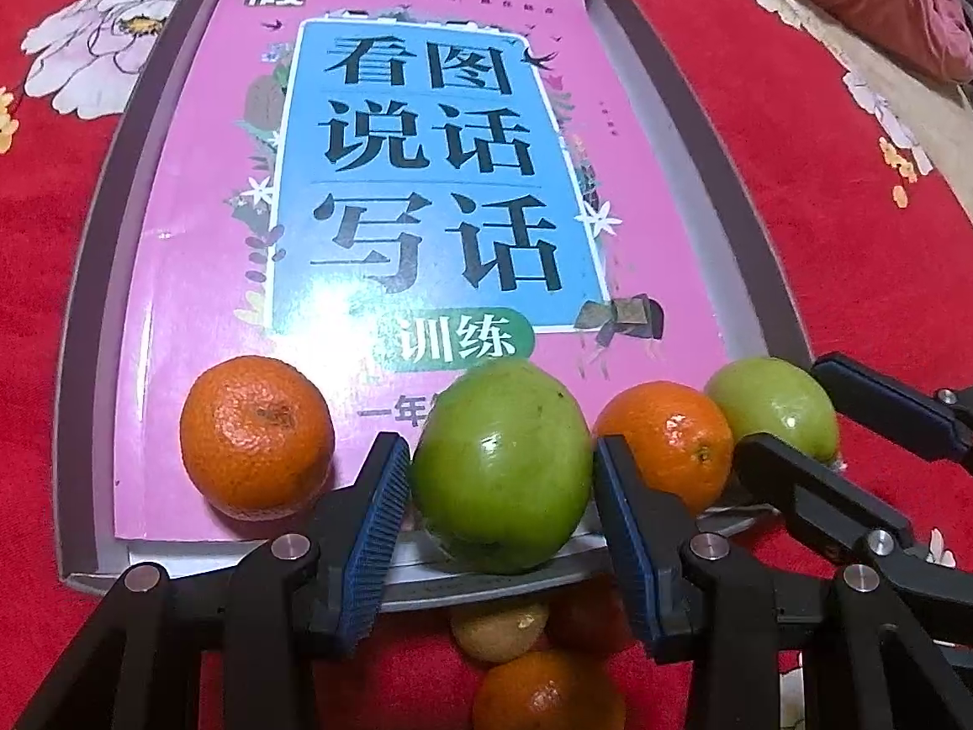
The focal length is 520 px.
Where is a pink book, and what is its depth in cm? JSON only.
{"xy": [433, 160], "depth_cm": 18.8}
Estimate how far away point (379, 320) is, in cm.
15.5
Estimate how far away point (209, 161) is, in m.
0.162
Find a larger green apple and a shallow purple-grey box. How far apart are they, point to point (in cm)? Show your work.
Larger green apple: at (505, 488), depth ≈ 10.3 cm
Shallow purple-grey box: at (97, 277), depth ≈ 11.3 cm
Gap in the image plane ≈ 12.5 cm
Depth gap = 11.3 - 10.3 = 1.0 cm
Total distance = sqrt(gap in the image plane^2 + depth gap^2) = sqrt(12.5^2 + 1.0^2) = 12.5 cm
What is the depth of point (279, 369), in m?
0.114
